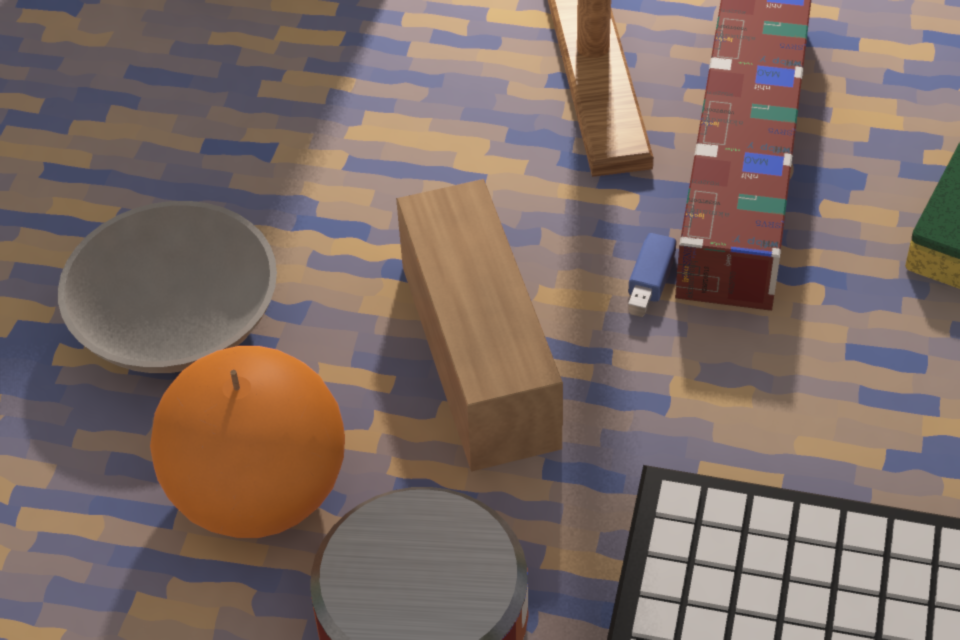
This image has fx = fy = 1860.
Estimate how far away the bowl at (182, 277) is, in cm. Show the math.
Real size ≈ 9.6 cm
Opposite edges: (69, 329), (266, 240)
Size in pixels = √((266 − 69)² + (329 − 240)²) = 216 px
Depth = focal length × real size ÷ size in pixels = 1860 × 9.6 ÷ 216 = 82.7 cm
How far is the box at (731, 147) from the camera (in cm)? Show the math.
Real size ≈ 4.4 cm
Opposite edges: (696, 143), (791, 155)
Size in pixels = √((791 − 696)² + (155 − 143)²) = 96 px
Depth = focal length × real size ÷ size in pixels = 1860 × 4.4 ÷ 96 = 85.3 cm
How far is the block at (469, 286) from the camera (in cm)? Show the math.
Real size ≈ 13.0 cm
Opposite edges: (437, 189), (527, 457)
Size in pixels = √((527 − 437)² + (457 − 189)²) = 283 px
Depth = focal length × real size ÷ size in pixels = 1860 × 13.0 ÷ 283 = 85.4 cm
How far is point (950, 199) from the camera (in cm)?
85.3
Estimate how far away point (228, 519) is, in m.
0.74
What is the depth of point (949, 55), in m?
0.95
